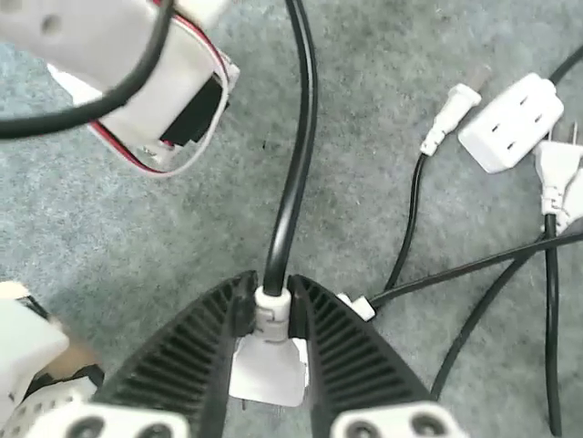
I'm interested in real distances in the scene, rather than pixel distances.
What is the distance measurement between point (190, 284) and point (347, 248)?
0.310ft

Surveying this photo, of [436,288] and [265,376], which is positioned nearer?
[265,376]

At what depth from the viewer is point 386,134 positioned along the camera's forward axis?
240mm

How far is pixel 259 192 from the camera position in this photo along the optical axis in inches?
9.75

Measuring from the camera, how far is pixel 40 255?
9.77 inches

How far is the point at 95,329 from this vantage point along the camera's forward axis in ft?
0.806

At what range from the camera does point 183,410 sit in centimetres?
8.0

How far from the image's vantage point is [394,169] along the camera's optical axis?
0.786ft

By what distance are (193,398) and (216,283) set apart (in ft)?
0.535

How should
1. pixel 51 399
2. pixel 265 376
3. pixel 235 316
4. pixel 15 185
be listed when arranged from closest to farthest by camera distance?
1. pixel 235 316
2. pixel 265 376
3. pixel 51 399
4. pixel 15 185

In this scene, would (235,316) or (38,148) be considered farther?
(38,148)

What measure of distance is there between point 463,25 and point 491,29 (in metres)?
0.016

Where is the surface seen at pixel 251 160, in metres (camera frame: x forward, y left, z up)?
(0.248, 0.021, 0.033)

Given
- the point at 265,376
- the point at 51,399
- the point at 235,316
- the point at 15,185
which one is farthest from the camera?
the point at 15,185

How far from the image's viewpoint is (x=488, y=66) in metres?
0.234

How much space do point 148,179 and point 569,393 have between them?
0.894 feet

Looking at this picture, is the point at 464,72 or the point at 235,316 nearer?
the point at 235,316

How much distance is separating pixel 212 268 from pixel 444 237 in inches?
5.33

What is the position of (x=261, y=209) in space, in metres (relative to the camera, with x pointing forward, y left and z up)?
(0.247, 0.015, 0.003)

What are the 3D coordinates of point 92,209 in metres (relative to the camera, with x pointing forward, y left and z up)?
(0.248, 0.116, 0.003)

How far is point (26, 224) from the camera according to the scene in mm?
249

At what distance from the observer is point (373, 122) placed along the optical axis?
0.241 metres

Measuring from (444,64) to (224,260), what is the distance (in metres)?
0.171
